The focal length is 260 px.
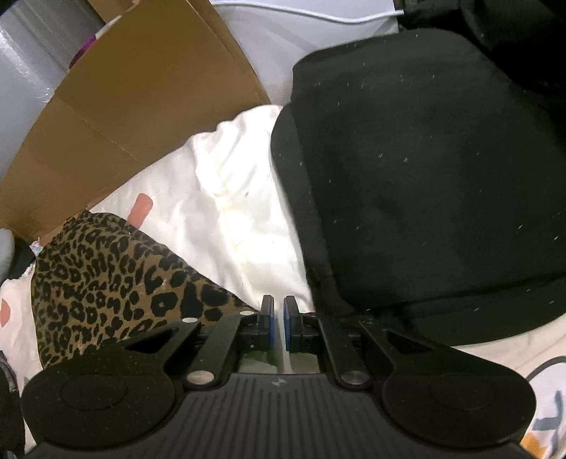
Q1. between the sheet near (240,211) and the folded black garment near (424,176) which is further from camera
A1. I think the sheet.

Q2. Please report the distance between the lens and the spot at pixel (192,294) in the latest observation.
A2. The spot at pixel (192,294) in the latest observation sits about 0.177m away.

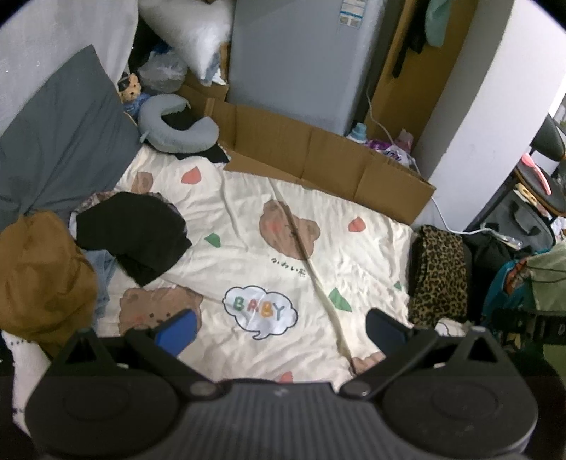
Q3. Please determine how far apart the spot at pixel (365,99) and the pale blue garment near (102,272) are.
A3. Just about 1.056m.

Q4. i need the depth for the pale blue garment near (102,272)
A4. 0.483m or so.

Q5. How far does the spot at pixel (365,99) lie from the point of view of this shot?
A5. It's roughly 0.886m from the lens.

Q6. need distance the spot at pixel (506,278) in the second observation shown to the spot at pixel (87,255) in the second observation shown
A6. approx 1.093m

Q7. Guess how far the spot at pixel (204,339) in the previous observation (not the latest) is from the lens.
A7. The depth is 0.081m.

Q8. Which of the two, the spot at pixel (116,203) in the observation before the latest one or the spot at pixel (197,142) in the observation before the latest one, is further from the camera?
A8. Looks like the spot at pixel (116,203) in the observation before the latest one.

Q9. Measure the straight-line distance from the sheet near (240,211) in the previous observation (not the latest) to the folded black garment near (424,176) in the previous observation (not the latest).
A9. About 0.144m.

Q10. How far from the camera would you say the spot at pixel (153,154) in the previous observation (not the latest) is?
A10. About 0.353m from the camera.

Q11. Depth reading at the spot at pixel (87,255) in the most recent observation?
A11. 0.475m or so.

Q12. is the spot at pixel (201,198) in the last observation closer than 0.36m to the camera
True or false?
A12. false

